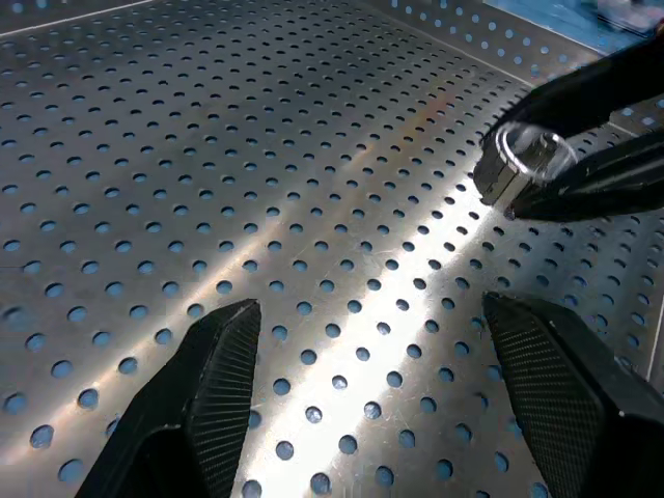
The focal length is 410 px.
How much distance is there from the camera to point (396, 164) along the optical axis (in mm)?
289

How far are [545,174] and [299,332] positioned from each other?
0.13 m

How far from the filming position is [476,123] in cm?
34.5

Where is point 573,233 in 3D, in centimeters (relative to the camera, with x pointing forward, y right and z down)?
(27.9, 16.7, -1.3)

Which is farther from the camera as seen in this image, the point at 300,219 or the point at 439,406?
the point at 300,219

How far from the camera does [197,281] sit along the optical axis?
0.21m

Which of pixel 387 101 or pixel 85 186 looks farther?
pixel 387 101

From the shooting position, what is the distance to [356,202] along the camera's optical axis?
25.9 cm

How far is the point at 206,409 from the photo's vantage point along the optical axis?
69 millimetres

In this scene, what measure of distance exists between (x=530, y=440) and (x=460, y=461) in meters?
0.11

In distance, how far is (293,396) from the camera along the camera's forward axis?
18.1 cm

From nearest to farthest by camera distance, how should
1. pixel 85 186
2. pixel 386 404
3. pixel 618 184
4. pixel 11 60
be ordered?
1. pixel 618 184
2. pixel 386 404
3. pixel 85 186
4. pixel 11 60

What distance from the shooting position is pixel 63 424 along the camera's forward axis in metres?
0.16

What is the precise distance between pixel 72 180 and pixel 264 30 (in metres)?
0.23

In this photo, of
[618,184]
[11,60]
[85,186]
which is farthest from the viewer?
[11,60]

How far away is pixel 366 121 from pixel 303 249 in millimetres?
137

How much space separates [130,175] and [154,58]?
0.13 metres

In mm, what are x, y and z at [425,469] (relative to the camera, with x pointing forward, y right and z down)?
(172, 40, 92)

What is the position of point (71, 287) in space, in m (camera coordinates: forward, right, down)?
(0.191, -0.123, 0.017)

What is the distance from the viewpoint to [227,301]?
0.667ft

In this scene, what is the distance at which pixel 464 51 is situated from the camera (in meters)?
0.42

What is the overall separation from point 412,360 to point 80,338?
0.15 metres

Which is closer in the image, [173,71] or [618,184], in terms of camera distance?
[618,184]
